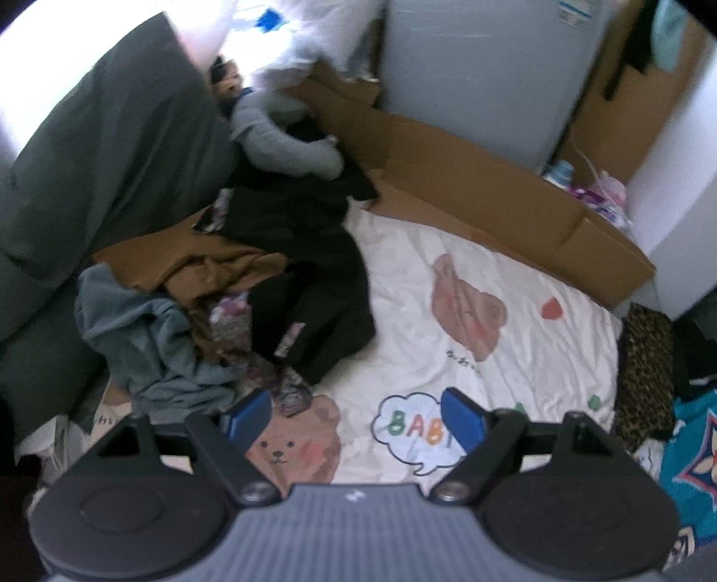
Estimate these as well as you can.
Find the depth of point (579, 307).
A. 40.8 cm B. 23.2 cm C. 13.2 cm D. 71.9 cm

D

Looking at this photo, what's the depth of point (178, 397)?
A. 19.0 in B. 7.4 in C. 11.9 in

A

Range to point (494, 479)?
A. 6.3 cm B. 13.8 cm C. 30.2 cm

A

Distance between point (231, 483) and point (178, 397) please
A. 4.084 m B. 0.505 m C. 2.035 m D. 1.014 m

B

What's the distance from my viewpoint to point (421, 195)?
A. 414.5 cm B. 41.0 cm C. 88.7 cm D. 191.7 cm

C

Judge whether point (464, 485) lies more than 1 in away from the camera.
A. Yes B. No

A

